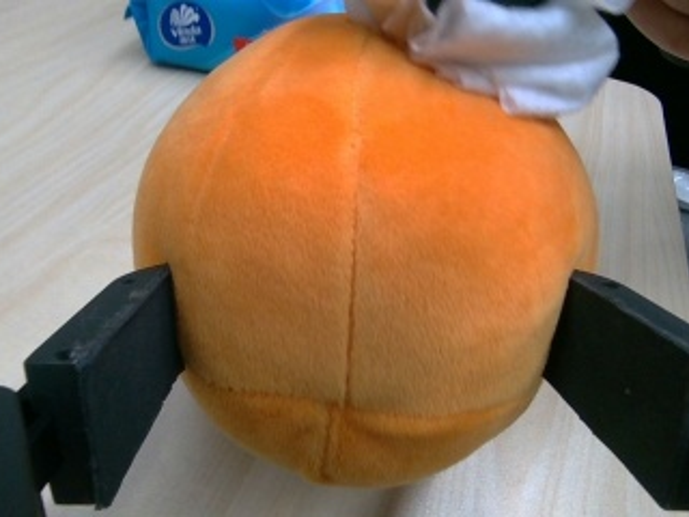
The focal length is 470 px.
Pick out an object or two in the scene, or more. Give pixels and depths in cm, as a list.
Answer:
- wipe (519, 54): 9.0 cm
- ball (358, 216): 6.8 cm

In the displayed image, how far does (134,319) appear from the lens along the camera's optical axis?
69 millimetres

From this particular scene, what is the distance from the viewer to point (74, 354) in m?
0.058

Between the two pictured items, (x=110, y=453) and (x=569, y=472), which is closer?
(x=110, y=453)

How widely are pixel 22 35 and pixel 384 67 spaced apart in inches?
14.11

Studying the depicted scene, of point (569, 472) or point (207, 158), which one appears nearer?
point (207, 158)

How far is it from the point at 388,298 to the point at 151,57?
30.1 centimetres

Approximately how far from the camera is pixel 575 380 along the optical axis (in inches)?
3.44

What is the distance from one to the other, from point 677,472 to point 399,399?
4.0 centimetres

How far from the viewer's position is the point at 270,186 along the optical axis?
0.228ft

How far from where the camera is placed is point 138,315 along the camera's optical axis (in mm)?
70

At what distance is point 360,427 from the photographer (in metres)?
0.076

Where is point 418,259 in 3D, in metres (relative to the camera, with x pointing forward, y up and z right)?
(0.070, 0.000, 0.011)

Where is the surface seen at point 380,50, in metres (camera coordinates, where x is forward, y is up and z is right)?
(0.079, 0.035, 0.006)

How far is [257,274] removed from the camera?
72mm

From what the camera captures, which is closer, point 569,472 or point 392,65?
point 392,65

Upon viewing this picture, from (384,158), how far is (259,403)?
0.045m

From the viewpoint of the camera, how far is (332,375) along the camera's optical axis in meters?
0.074
